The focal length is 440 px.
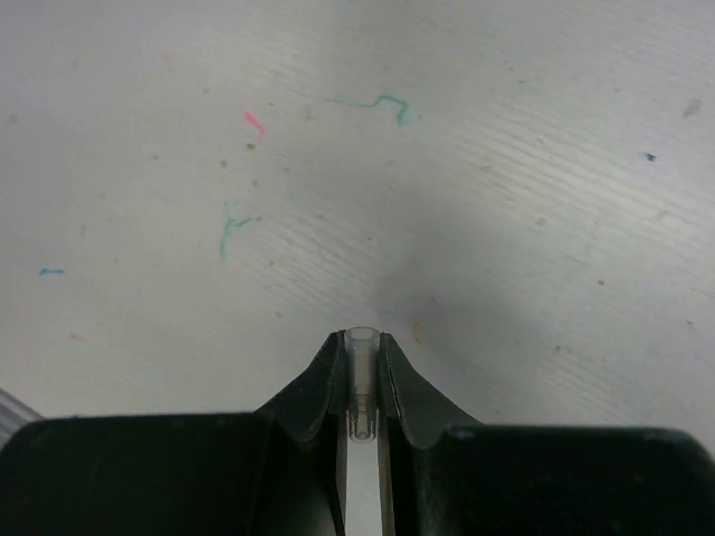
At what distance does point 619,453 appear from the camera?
0.03 metres

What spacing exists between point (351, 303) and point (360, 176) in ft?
0.18

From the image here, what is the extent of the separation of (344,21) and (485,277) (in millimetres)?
119

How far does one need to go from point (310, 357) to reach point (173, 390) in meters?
0.08

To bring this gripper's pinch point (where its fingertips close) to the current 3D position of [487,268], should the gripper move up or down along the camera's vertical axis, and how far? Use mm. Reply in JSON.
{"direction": "up", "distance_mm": 20}

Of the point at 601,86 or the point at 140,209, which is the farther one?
the point at 140,209

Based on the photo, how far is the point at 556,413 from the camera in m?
0.18

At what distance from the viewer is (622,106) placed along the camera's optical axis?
158 mm

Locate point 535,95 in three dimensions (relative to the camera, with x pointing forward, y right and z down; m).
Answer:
(0.164, 0.064, -0.068)

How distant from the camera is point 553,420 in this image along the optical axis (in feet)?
0.58

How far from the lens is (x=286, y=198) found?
0.19m

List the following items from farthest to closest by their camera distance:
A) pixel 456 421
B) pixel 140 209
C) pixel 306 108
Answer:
pixel 140 209
pixel 306 108
pixel 456 421

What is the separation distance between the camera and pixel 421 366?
188 millimetres

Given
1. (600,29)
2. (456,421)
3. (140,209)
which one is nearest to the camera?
(456,421)

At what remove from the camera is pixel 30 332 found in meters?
0.24

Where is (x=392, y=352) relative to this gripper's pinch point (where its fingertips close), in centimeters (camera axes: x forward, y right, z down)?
(-2.5, 0.9, 0.4)

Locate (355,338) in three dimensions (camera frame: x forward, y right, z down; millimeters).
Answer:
(136, -3, 20)

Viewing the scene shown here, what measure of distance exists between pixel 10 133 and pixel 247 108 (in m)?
0.14

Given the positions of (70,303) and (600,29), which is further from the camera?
(70,303)

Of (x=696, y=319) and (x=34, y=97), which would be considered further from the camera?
(x=34, y=97)

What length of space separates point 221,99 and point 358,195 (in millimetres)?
76

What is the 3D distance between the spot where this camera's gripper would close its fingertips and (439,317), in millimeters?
47

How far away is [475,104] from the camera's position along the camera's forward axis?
0.17m

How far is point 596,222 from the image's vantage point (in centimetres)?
16.5

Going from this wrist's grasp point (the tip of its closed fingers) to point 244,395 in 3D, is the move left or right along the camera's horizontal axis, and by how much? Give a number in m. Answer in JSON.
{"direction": "left", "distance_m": 0.057}

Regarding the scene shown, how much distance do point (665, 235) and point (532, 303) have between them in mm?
53

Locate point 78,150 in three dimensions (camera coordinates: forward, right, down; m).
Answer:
(0.216, -0.143, -0.062)
